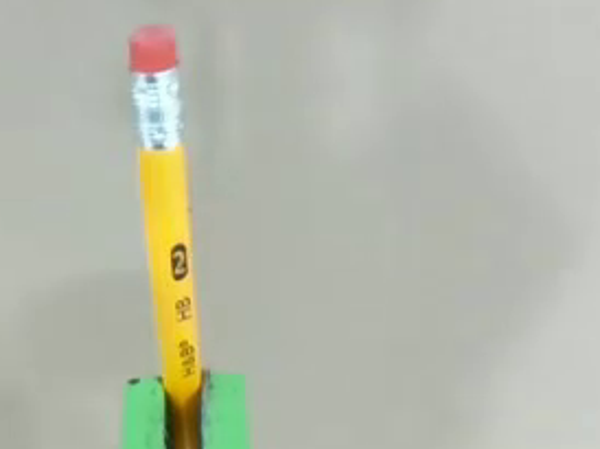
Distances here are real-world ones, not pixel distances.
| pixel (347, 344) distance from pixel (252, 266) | 3.8cm |
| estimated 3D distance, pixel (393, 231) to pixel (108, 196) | 8.4cm |
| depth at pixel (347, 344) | 24.0cm |
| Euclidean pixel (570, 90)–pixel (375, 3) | 6.6cm |
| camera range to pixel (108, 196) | 22.2cm |
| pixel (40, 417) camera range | 23.3cm |
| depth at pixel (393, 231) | 23.5cm |
